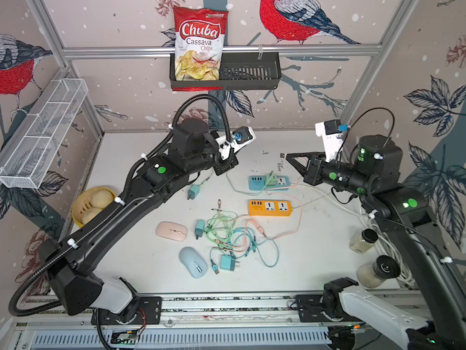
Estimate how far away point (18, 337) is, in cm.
71.5
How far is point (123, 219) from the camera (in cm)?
44.1
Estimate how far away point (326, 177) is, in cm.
54.8
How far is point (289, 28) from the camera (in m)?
0.918
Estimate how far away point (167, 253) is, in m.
0.864
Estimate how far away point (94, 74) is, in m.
1.046
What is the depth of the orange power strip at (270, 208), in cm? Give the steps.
True size ≈ 16.8 cm
Endpoints: (248, 208), (292, 208)
Apparent size = 292 − 248 = 44 px
Focal length ≈ 250 px
Distance = focal length × true size ÷ apparent size = 250 × 16.8 ÷ 44 = 95.5 cm
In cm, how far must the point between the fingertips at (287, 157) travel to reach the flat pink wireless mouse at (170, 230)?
49.0
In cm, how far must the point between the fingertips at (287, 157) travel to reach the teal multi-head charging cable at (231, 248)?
40.1
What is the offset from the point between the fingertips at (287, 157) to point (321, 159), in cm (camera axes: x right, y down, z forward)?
3.8, 0.3, -10.7
